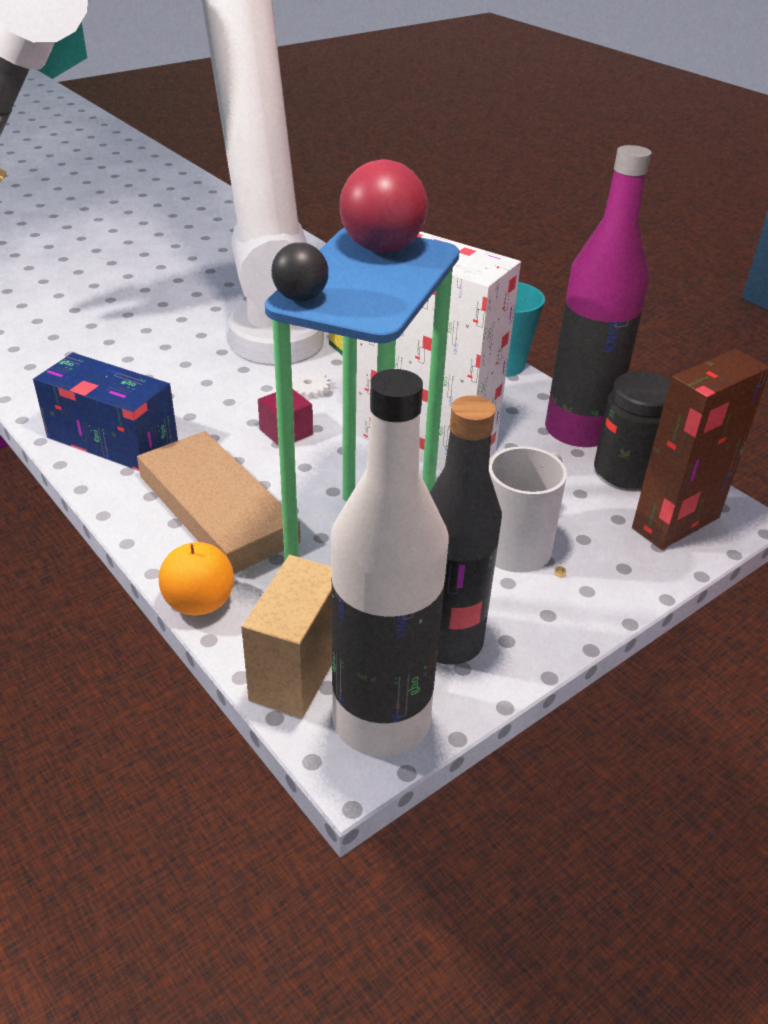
Q: the mug @ column 527, row 509 further than 40 cm from cam
(Y/N)
A: Y.
Q: camera to the box @ column 105, row 409 longer than camera to the spot at pixel column 726, row 93? (Y/N)
A: N.
Q: What's the z-distance of the bottle @ column 601, row 309 from the camera, in cm?
A: About 90.3 cm.
Q: The jar @ column 630, row 428 — depth, in cm?
A: About 90.3 cm.
Q: Find the distance between the spot at pixel column 474, row 577 and the camera. Report lengths in cm.
A: About 70.5 cm.
